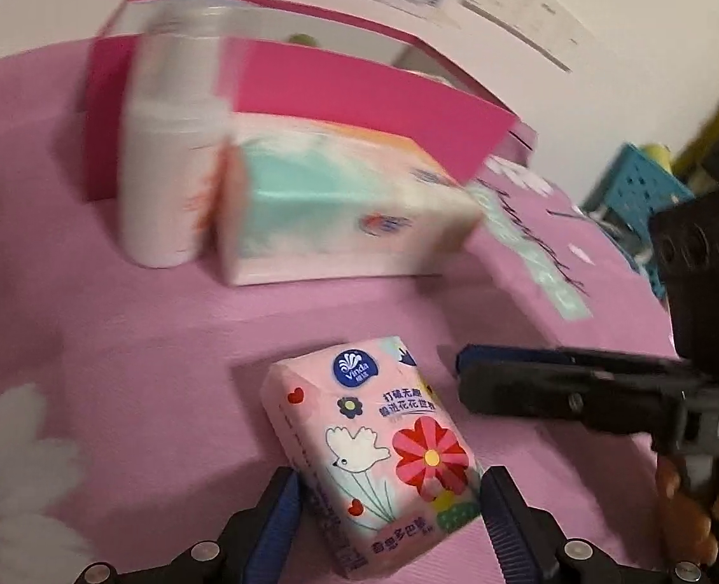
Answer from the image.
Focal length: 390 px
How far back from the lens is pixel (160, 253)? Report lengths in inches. The camera is 6.3 inches from pixel (160, 253).
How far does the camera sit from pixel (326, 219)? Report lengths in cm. It's about 15.8 centimetres away.
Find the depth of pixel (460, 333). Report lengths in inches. Close to 8.0 inches.
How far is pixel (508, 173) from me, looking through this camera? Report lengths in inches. Estimated at 18.6 inches.
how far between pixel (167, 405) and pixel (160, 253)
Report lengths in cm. 7.1 centimetres
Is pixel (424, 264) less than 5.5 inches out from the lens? no
